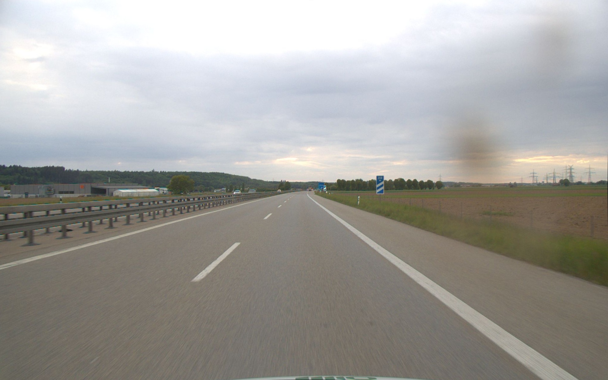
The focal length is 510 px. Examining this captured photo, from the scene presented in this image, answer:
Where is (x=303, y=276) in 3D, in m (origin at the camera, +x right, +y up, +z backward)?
(-0.09, -1.54, -9.20)

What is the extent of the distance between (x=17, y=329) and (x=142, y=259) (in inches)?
221

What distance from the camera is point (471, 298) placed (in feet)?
24.2

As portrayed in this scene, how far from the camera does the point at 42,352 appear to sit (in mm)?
4816

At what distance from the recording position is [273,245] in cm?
1441

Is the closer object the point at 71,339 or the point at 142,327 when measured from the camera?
the point at 71,339

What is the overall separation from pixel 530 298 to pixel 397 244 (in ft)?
24.3

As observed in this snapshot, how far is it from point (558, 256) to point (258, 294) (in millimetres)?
6675

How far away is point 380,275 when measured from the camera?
9.31 m

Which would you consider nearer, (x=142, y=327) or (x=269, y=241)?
(x=142, y=327)

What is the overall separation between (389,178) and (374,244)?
29379 mm

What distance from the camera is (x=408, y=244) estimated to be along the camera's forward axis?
1476 centimetres

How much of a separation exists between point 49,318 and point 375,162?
38.8 metres

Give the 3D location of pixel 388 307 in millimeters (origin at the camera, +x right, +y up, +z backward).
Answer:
(1056, -1530, -6828)

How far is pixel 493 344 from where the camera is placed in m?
5.16

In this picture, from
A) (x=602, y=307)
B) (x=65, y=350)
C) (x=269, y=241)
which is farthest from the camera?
(x=269, y=241)

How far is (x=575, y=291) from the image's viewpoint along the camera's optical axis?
816 cm

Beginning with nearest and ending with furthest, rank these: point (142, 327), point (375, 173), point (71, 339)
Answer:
point (71, 339), point (142, 327), point (375, 173)

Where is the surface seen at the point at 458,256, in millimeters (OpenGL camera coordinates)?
(3550, -1586, -12150)

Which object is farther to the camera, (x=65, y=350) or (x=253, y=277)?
(x=253, y=277)

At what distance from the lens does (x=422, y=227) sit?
69.9 feet

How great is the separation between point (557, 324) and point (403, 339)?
2026 millimetres

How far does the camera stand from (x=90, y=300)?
23.2 feet
